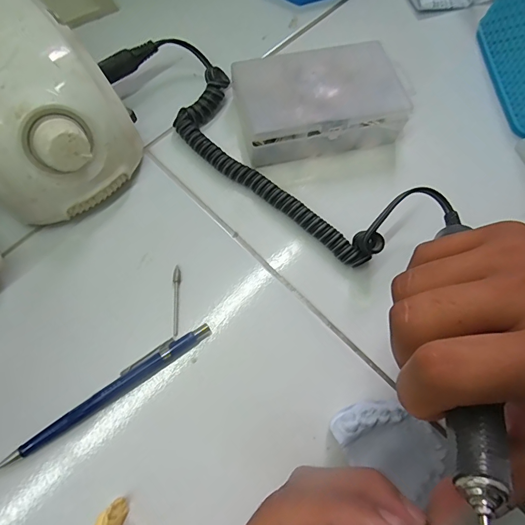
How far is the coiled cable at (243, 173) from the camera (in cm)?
27.5
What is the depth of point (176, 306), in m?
0.250
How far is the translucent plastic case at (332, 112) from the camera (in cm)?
28.8
